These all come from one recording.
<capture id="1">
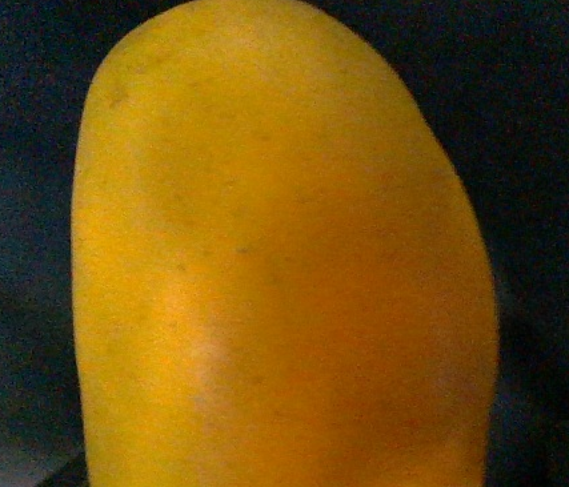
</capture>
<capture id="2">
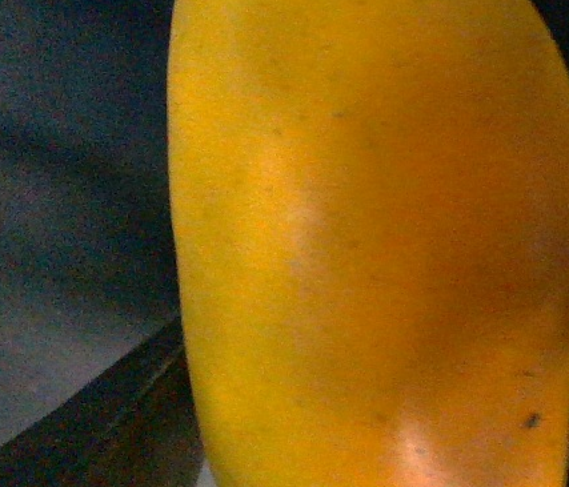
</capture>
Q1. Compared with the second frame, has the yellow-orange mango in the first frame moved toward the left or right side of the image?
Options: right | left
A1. left

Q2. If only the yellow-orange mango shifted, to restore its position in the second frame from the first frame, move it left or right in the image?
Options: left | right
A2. right

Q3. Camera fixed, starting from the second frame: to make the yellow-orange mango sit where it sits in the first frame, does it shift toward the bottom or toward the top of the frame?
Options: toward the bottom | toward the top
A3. toward the bottom

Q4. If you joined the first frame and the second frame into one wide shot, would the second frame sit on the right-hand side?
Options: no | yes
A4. no

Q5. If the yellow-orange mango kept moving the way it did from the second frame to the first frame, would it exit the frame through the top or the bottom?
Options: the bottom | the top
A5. the bottom

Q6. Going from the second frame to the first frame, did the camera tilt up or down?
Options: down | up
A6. up

